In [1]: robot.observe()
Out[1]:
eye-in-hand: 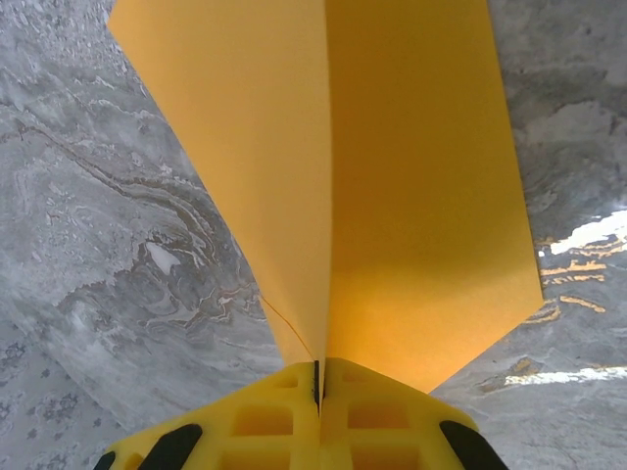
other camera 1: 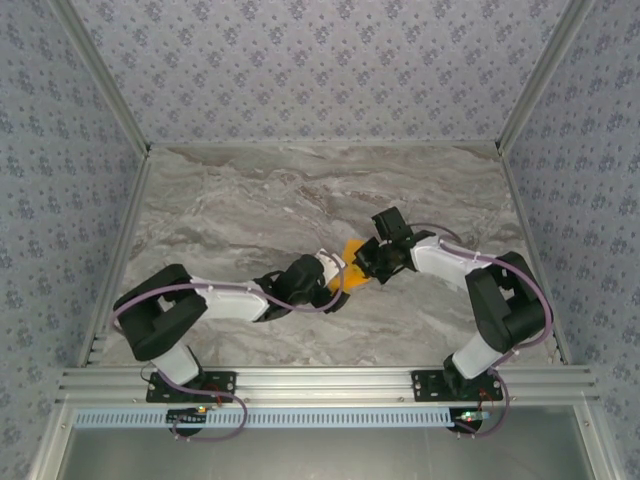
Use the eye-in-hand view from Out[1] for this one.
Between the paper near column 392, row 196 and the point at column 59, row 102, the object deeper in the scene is the point at column 59, row 102.
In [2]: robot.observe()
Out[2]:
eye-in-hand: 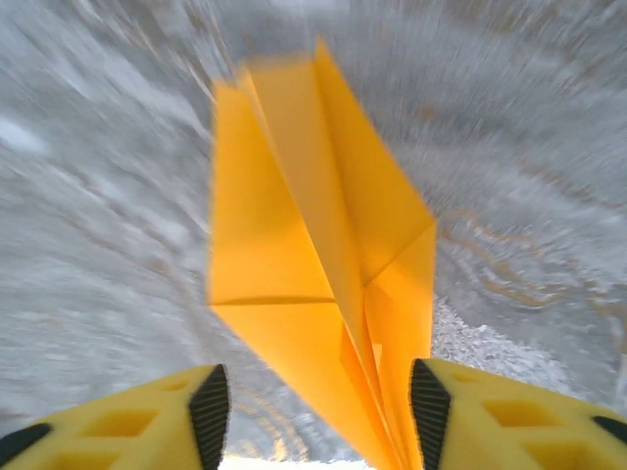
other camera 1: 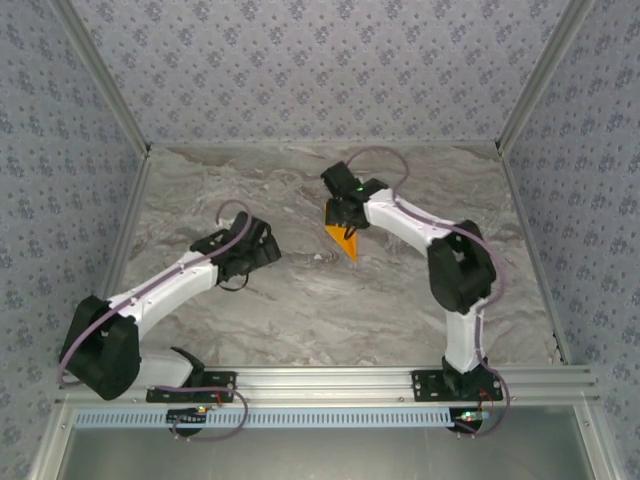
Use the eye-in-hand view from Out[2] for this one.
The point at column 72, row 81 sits 0.18 meters from the camera.
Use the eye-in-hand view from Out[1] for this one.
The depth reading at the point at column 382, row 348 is 0.12 meters.
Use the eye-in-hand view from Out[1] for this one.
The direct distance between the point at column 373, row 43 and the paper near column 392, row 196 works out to 0.03 meters.
